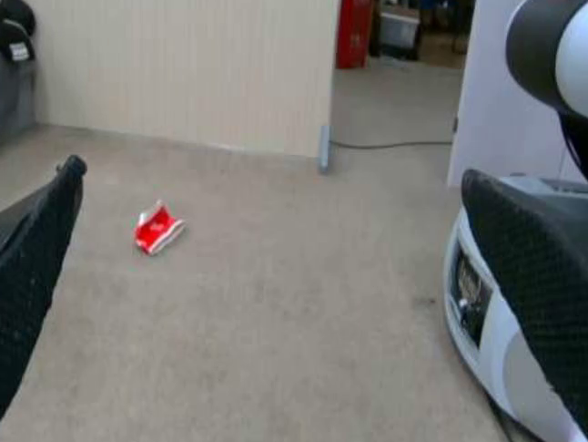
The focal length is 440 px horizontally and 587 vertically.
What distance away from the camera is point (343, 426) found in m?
0.749

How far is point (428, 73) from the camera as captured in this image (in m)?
4.077

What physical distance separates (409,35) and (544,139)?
9.717ft

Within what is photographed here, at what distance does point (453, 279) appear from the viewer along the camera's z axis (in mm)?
954

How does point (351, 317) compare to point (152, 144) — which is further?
point (152, 144)

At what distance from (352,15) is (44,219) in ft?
12.917

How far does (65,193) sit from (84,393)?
2.362 feet

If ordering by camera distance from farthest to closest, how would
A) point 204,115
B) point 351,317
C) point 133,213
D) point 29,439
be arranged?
point 204,115
point 133,213
point 351,317
point 29,439

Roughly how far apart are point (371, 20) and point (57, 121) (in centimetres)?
304.7

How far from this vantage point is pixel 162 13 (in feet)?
5.449

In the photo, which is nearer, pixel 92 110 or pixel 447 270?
pixel 447 270

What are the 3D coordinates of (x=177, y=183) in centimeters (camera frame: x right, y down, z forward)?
(-39.0, -9.3, 146.6)

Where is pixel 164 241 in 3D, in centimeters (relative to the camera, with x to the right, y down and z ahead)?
(-33.2, 4.1, 112.7)

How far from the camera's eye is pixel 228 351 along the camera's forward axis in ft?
2.810

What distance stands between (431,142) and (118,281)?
1653 millimetres

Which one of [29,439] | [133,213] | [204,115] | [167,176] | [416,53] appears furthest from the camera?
[416,53]

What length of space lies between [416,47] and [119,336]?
4293mm

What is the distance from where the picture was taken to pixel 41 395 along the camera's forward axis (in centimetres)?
70.3

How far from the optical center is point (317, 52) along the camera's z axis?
1.705 metres

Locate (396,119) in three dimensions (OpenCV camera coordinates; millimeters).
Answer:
(555, -417, 2520)

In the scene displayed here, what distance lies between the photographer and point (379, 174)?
69.26 inches

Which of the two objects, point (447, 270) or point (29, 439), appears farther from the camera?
point (447, 270)

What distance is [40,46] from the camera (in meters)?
1.697
